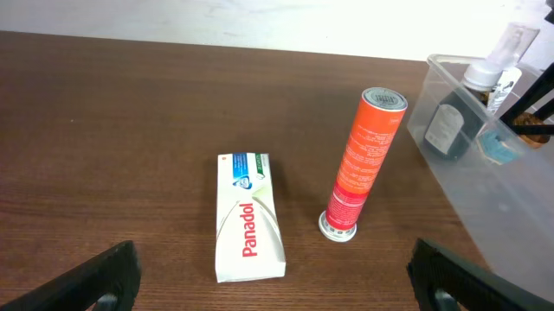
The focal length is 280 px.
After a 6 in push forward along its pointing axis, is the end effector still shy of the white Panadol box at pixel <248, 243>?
no
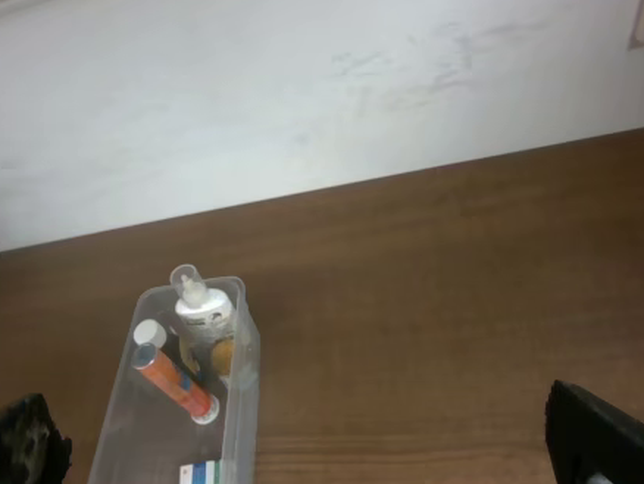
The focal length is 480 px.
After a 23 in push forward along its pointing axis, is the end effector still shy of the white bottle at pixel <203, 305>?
no
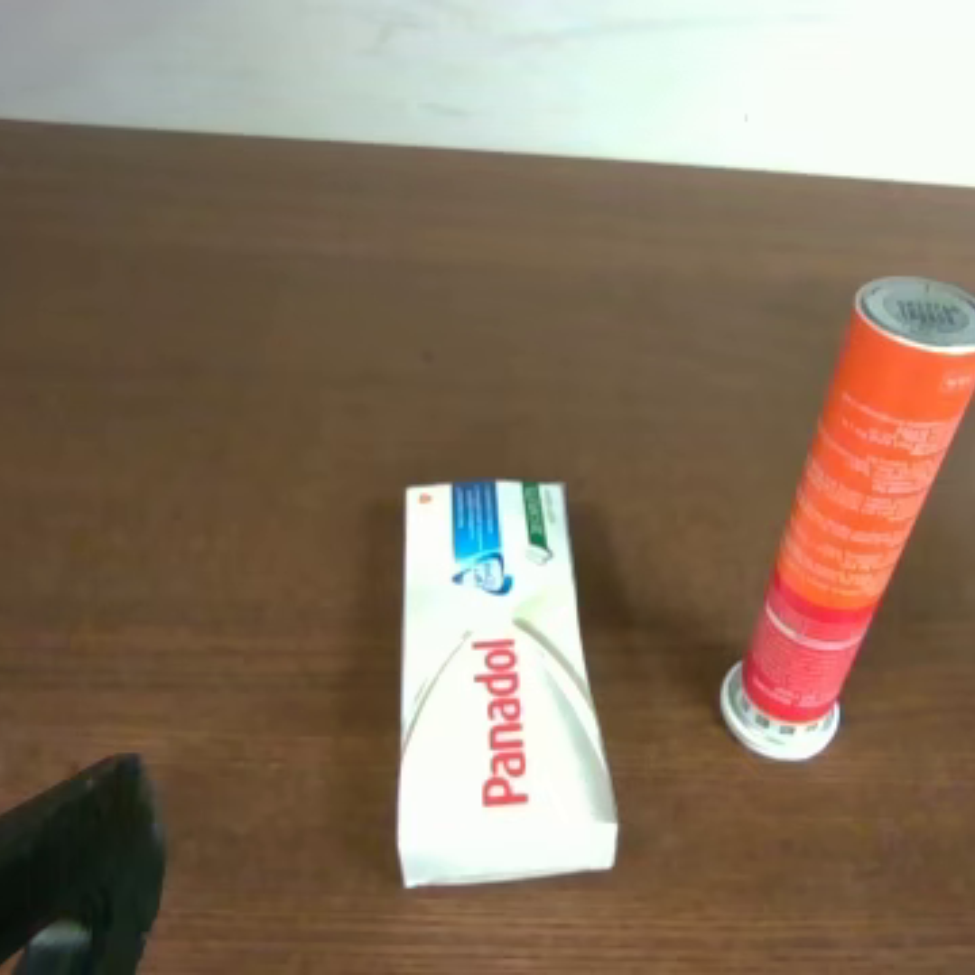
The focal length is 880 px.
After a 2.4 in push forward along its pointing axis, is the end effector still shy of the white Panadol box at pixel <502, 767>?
yes
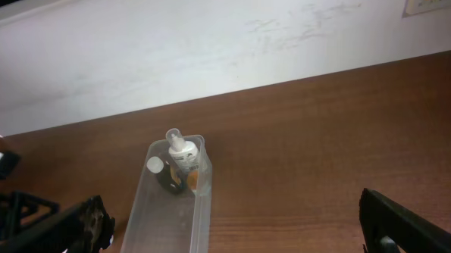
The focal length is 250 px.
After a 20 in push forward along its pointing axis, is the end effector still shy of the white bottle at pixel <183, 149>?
no
